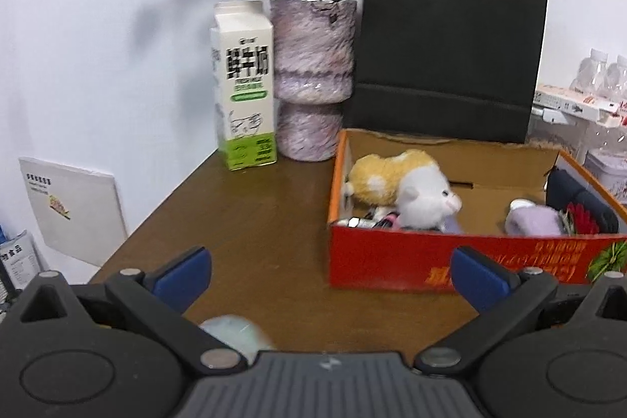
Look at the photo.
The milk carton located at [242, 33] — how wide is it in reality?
about 79 millimetres
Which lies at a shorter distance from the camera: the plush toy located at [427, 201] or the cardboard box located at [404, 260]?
the cardboard box
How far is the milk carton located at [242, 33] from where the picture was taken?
about 464 millimetres
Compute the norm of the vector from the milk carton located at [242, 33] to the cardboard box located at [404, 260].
about 345 millimetres
